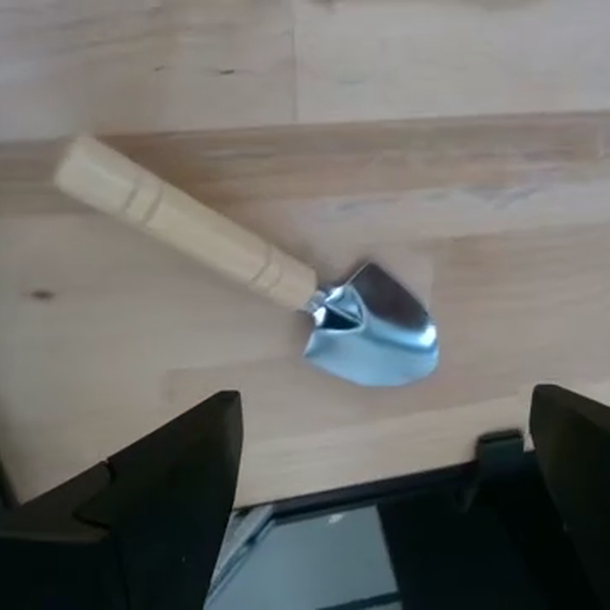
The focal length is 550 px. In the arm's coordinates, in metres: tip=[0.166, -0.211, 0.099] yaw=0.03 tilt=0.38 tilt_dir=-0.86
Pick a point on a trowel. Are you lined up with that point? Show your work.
Trowel: pixel (251, 270)
Spot straight below the gripper: (288, 191)
Offset right in the image ~ -0.017 m
Offset up in the image ~ -0.021 m
Image right, in the arm's axes = (cos(yaw), sin(yaw)) = (cos(0.03), sin(0.03)) = (1.000, 0.030)
Image up, in the arm's axes = (-sin(yaw), cos(yaw)) = (-0.030, 1.000)
Move = offset right * image right + offset up * image up = -0.017 * (1.000, 0.030) + (-0.021) * (-0.030, 1.000) = (-0.016, -0.022) m
New position = tip + move = (0.166, -0.211) + (-0.016, -0.022) = (0.150, -0.233) m
Distance to move = sqrt((-0.016)**2 + (-0.022)**2) = 0.027 m
Lined up (within 0.02 m)? 0.027 >= 0.02, so no
